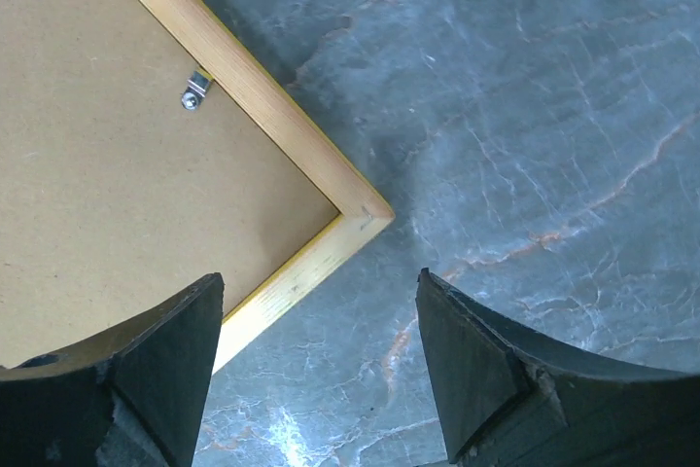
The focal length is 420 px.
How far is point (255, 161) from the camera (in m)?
0.18
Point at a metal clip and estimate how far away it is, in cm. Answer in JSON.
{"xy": [200, 80], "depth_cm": 16.6}
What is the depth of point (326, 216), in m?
0.19
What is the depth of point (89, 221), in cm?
19.3
